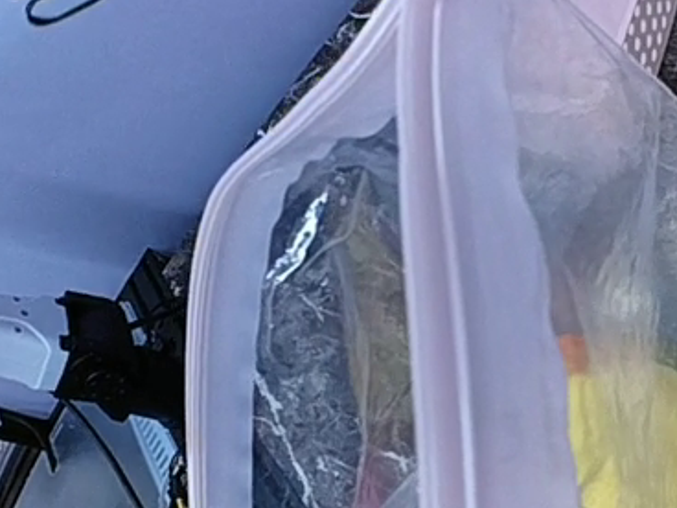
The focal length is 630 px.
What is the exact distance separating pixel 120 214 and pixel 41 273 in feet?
0.379

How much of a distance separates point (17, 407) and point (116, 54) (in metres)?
0.454

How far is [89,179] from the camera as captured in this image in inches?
25.53

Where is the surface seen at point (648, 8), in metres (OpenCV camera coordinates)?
(0.191, -0.159, 0.345)

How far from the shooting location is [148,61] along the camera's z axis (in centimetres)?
61.7

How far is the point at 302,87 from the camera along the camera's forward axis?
65.4 cm

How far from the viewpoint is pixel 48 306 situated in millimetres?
468

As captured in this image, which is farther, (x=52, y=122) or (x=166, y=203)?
(x=166, y=203)

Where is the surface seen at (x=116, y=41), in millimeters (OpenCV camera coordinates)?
(-228, -213, 591)

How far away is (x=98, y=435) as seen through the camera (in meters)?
0.667

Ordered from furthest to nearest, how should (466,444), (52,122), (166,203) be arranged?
1. (166,203)
2. (52,122)
3. (466,444)

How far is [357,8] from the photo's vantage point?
672 millimetres

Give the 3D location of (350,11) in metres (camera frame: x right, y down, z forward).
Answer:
(0.009, -0.279, 0.695)

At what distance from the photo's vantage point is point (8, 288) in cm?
65.9

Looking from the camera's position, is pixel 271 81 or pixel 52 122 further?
pixel 271 81

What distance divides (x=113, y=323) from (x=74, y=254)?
0.220 m

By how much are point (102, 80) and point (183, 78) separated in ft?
0.289

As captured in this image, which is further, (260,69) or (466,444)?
(260,69)

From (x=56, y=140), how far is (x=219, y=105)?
18.4 centimetres

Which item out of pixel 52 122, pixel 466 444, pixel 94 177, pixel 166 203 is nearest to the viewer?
pixel 466 444

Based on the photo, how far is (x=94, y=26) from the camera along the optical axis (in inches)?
22.51

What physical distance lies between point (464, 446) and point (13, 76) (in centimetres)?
63.1

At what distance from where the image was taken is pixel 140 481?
590 mm
